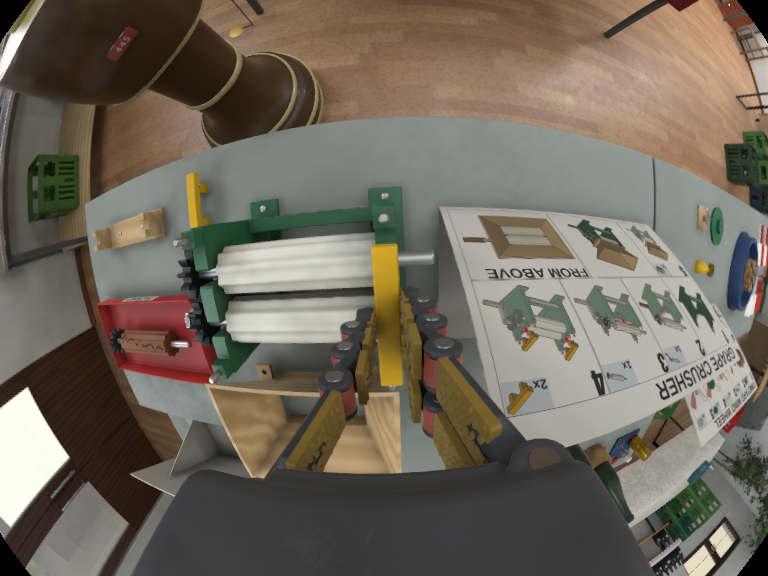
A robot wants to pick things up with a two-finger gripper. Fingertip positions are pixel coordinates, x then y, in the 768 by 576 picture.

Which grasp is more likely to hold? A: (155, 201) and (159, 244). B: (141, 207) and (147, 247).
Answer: B

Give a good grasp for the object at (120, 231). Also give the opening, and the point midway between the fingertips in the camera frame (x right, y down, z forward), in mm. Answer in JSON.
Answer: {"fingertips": [[131, 211], [136, 249]], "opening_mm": 73, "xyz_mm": [-472, -108, 358]}

